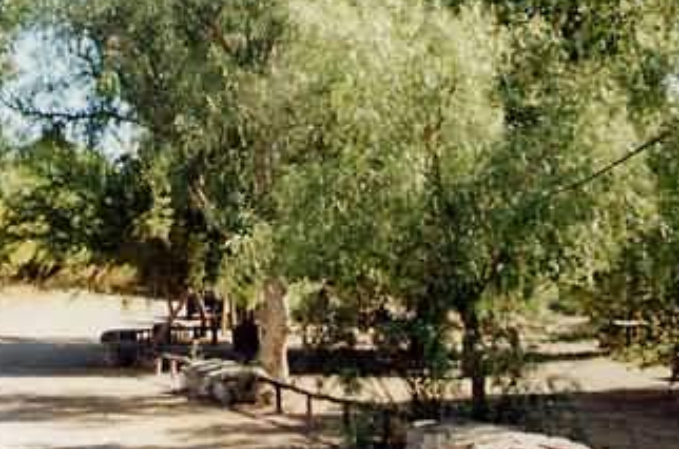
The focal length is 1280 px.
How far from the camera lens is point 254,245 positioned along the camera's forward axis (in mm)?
15931

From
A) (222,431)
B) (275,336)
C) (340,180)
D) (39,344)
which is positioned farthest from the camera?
(39,344)

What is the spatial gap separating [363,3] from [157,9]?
12.2 feet

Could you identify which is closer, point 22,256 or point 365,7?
point 365,7

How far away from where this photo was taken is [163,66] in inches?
700

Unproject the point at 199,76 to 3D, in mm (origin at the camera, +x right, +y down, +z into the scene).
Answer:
(-1881, -1980, 17107)

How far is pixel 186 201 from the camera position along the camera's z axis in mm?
19054

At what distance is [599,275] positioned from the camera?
1622cm

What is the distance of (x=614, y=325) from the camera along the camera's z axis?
18869 millimetres

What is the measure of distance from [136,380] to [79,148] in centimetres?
393

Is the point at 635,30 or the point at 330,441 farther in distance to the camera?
the point at 330,441

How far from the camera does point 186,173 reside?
18.3m

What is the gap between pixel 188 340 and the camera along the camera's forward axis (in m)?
27.7

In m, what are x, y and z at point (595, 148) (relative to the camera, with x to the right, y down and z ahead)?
(2.37, -0.71, 12.07)

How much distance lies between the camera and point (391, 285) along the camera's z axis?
1274 cm

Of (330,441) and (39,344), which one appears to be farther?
(39,344)

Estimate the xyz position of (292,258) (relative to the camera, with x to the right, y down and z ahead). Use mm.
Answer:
(-478, 338, 12891)

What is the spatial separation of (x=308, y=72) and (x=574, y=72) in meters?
4.21

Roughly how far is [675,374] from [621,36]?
1159 cm

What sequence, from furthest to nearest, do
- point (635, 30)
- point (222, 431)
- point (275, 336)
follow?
point (275, 336) → point (222, 431) → point (635, 30)

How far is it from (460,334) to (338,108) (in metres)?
2.83

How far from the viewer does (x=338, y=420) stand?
52.3ft

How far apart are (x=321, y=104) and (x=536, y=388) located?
4.43 m
